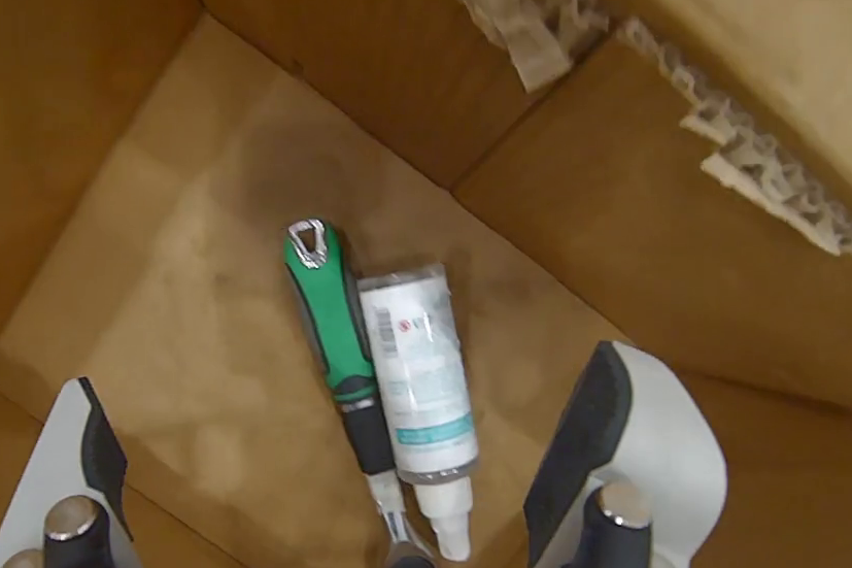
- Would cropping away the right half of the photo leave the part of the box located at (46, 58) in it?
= yes
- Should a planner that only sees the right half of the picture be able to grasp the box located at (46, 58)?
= no
